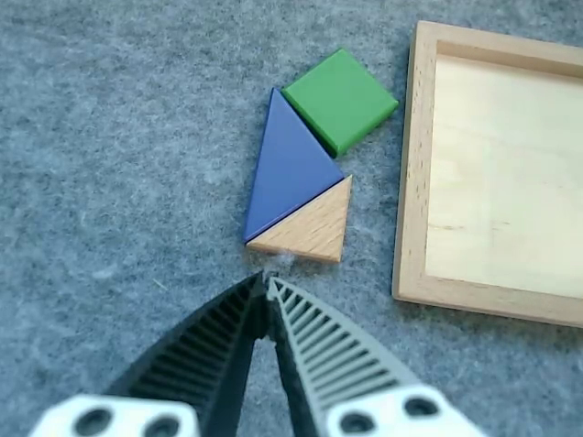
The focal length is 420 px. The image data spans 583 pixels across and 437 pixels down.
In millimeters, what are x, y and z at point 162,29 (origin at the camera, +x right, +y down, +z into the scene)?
(-52, -76, 166)

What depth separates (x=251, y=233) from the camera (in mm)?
144

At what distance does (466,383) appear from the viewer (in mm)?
146

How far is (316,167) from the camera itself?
15.3 centimetres

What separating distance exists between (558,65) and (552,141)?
35 millimetres

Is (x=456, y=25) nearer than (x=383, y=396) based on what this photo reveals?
No

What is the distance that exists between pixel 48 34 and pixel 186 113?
6.2 centimetres

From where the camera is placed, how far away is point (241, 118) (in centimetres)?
16.0

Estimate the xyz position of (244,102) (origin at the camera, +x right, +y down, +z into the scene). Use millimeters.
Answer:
(-18, -45, 162)

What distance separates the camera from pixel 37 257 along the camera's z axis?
13.7cm

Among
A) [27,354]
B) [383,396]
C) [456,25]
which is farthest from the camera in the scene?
[456,25]

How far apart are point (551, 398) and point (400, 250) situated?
0.075 meters

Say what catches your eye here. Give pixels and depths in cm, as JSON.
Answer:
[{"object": "square wooden tray", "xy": [411, 171], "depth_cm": 16.1}, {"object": "wood-coloured triangle", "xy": [311, 233], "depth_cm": 14.6}, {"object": "green square", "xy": [340, 99], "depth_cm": 16.0}, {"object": "dark blue triangle", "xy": [289, 168], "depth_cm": 15.1}]

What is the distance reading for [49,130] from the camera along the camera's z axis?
0.150 metres

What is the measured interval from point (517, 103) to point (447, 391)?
11.9cm

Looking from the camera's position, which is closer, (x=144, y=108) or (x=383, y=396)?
(x=383, y=396)

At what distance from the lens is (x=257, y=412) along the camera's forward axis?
0.137 m

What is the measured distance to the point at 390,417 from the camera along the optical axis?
0.237ft
